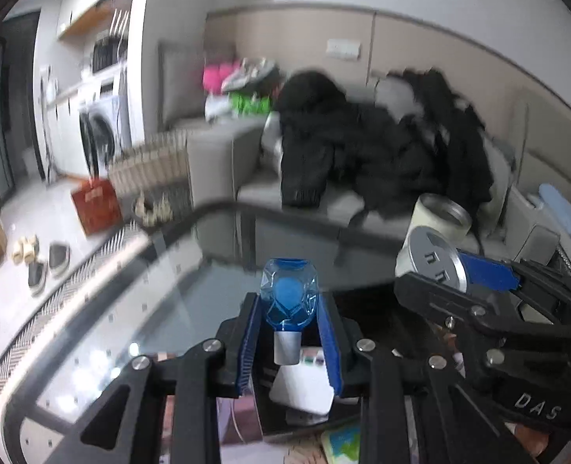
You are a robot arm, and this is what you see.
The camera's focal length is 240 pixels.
Give me the range from the camera to the small blue bottle. A rough figure will do. If something is missing from the image, reply not visible.
117 mm
From the camera, how far is the spot at 349,157? A rough figure will do.
756 mm
Now determine: the spot at 260,61 or the spot at 270,193, which is farther from the camera?
the spot at 260,61
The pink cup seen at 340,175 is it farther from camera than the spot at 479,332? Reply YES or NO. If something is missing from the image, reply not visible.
not visible
